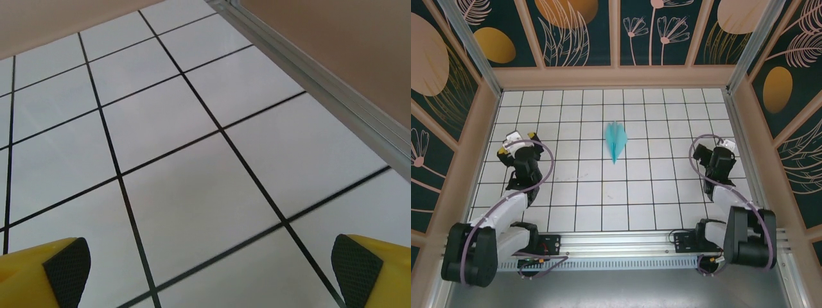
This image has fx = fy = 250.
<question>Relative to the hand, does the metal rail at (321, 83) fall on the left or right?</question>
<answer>Right, judging by the image.</answer>
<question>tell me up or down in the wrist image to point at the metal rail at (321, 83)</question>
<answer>Up, as the camera sees it.</answer>
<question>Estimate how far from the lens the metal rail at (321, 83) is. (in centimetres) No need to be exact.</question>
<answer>It's roughly 25 centimetres from the lens.</answer>
